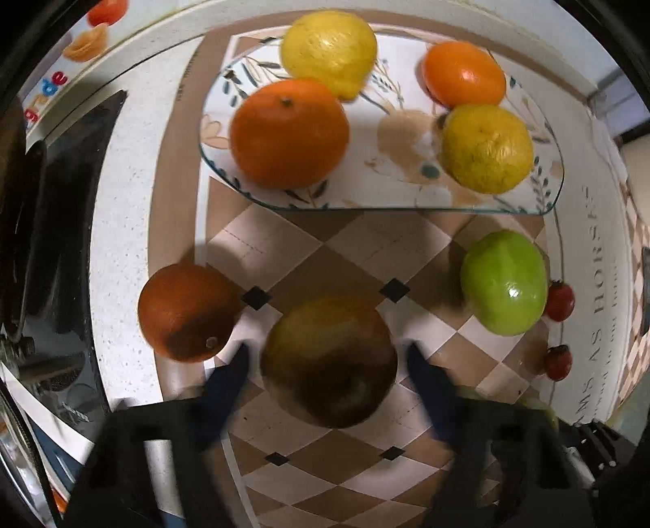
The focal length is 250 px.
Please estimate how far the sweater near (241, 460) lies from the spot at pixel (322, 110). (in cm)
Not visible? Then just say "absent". absent
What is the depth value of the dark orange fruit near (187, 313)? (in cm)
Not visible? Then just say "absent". 10.3 cm
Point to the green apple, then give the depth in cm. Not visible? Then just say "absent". (506, 282), 9.9 cm
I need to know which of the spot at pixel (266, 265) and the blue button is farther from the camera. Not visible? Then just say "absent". absent
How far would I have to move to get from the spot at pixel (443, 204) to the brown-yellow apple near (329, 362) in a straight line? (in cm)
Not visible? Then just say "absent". 9.8 cm
